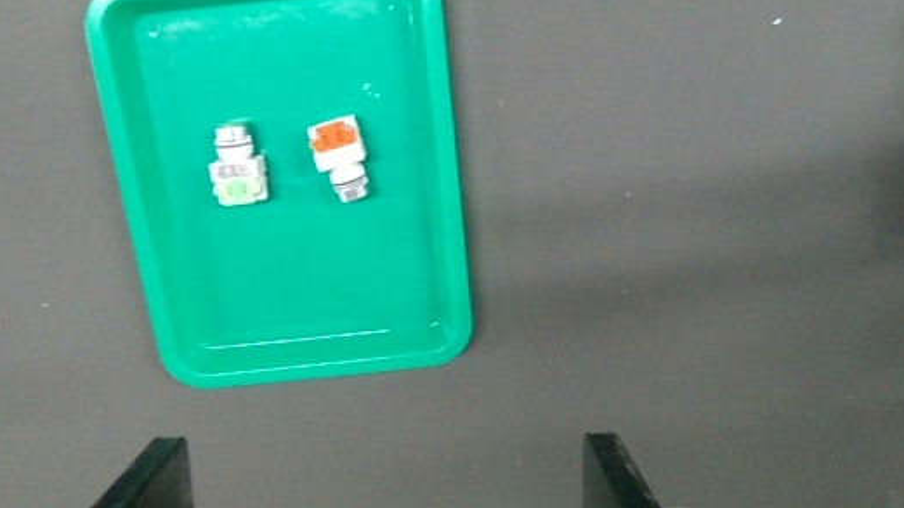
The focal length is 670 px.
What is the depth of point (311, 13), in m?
0.517
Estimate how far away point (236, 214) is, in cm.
55.7
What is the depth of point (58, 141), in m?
0.540
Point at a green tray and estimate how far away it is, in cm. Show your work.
Position in the image: (294, 286)
Edge pixels: (120, 188), (455, 153)
Span in pixels = sqrt((455 - 120)**2 + (188 - 153)**2) = 337 px
Physical span ~ 26.2 cm
Distance = focal length * physical span / span in pixels = 670 * 26.2 / 337 = 52.1 cm
